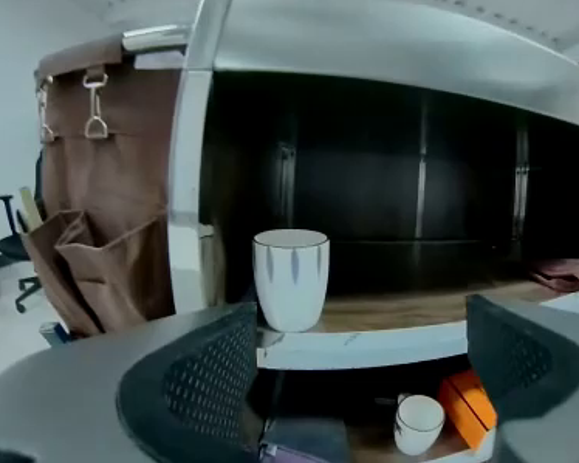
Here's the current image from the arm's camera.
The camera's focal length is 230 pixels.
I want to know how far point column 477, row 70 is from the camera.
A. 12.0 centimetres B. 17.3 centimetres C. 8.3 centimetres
A

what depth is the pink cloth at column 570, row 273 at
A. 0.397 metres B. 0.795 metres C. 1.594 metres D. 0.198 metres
D

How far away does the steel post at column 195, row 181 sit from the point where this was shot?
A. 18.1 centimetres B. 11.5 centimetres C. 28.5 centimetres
A

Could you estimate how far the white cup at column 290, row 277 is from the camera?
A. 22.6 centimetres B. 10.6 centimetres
A

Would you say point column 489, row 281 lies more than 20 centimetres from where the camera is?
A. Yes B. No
A

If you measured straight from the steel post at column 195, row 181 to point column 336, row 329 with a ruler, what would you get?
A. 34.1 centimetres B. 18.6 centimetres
B

